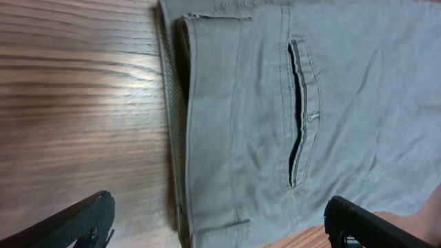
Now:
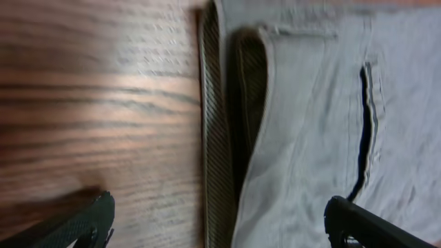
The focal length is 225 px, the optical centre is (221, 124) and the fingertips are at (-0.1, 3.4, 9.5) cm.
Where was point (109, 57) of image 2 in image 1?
[94, 41]
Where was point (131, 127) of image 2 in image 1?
[111, 89]
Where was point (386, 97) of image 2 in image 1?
[317, 68]
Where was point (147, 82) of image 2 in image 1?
[122, 58]
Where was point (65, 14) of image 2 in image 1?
[65, 15]
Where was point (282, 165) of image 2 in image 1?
[222, 116]
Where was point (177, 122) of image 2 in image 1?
[146, 87]
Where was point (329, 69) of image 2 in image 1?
[255, 44]
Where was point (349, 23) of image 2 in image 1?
[265, 10]
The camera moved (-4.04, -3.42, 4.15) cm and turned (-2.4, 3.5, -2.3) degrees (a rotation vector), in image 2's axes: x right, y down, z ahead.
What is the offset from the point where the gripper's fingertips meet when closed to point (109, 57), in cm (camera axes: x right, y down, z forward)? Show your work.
Same point in image 1: (94, 41)
Lens distortion: small
Without the rotation = (94, 41) rotated by (2.4, -3.5, 2.3) degrees = (77, 21)
Parallax in y = 21 − 57 = -36 px
Pixels from centre = 21 − 124 = -103 px
Depth = (focal length × move down − pixels from centre × move ahead) ÷ parallax = (225 × (-3.42) − (-103) × 4.15) ÷ (-36) = (-769.5 − (-427.45)) ÷ (-36) = -342.05 ÷ (-36) = 9.5 cm
Right of the camera = (x − centre x) × depth ÷ focal length = (109 − 221) × 9.5 ÷ 225 = -4.7 cm
Down from the camera = (y − centre y) × depth ÷ focal length = (57 − 124) × 9.5 ÷ 225 = -2.8 cm
From the fingertips = (right, down, depth) − fingertips = (-4.7, -2.8, 9.5) − (-0.1, 3.4, 9.5) = (-4.6, -6.2, 0.0) cm
Between the fingers? no
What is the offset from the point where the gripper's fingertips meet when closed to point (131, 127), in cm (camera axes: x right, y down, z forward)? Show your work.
Same point in image 1: (111, 89)
Lens distortion: small
Without the rotation = (111, 89) rotated by (2.4, -3.5, 2.3) degrees = (94, 73)
Parallax in y = 73 − 127 = -54 px
Pixels from centre = 73 − 124 = -51 px
Depth = (focal length × move down − pixels from centre × move ahead) ÷ parallax = (225 × (-3.42) − (-51) × 4.15) ÷ (-54) = (-769.5 − (-211.65)) ÷ (-54) = -557.85 ÷ (-54) = 10.3 cm
Right of the camera = (x − centre x) × depth ÷ focal length = (131 − 221) × 10.3 ÷ 225 = -4.1 cm
Down from the camera = (y − centre y) × depth ÷ focal length = (127 − 124) × 10.3 ÷ 225 = 0.1 cm
From the fingertips = (right, down, depth) − fingertips = (-4.1, 0.1, 10.3) − (-0.1, 3.4, 9.5) = (-4.0, -3.3, 0.8) cm
Between the fingers? no
